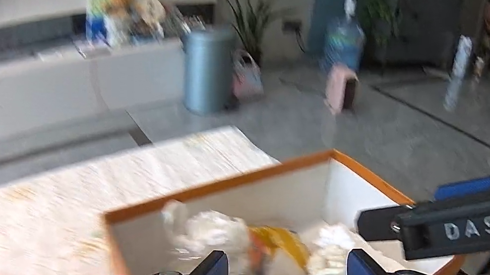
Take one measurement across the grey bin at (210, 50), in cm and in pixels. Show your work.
Real size ≈ 22.5 cm
Edge pixels: (185, 70), (232, 70)
Size in pixels = 232 − 185 = 47 px
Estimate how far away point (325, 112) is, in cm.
193.5
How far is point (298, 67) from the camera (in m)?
2.57
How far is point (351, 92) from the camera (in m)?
1.88
